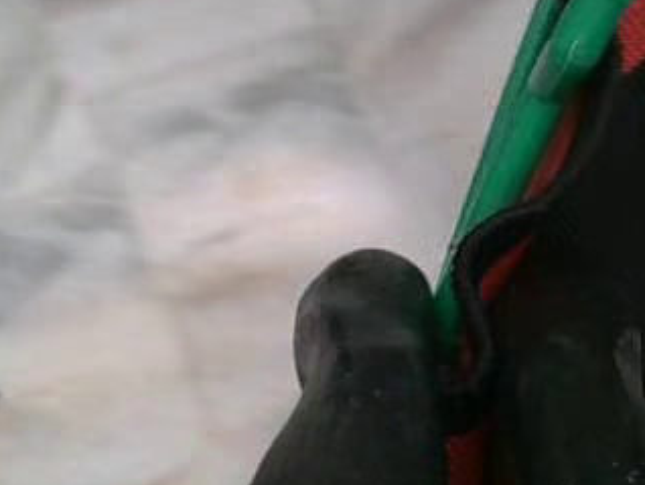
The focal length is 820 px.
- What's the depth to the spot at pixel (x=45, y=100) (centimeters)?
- I'd say 97.7 cm.
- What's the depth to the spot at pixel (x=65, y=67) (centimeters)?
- I'd say 98.4 cm.
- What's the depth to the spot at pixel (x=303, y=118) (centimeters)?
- I'd say 90.2 cm.
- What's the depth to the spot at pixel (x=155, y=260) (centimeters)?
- I'd say 89.4 cm.
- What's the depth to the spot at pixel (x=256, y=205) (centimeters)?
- I'd say 88.7 cm.
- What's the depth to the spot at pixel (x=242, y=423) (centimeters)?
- I'd say 82.7 cm.
